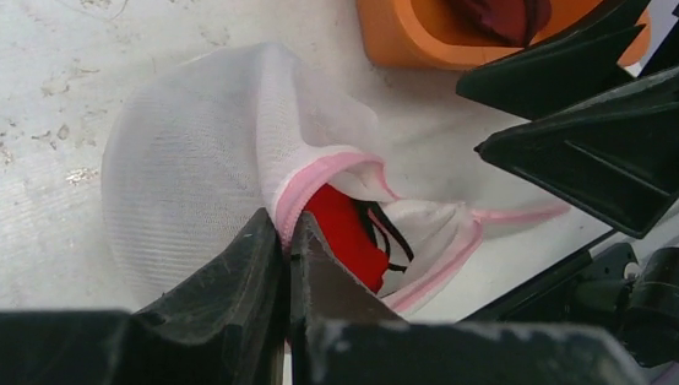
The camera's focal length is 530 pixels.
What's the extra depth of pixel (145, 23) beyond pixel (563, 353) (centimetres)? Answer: Approximately 36.1 centimeters.
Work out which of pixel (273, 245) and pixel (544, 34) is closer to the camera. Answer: Pixel (273, 245) sits closer.
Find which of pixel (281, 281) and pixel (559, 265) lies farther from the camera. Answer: pixel (559, 265)
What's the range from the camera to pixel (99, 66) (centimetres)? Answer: 37.6 centimeters or so.
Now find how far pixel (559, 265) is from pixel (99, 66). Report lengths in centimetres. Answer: It comes to 46.9 centimeters.
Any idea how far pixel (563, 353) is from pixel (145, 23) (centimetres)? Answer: About 42.0 centimeters.
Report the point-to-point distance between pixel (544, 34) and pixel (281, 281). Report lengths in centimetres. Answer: About 53.8 centimeters apart.
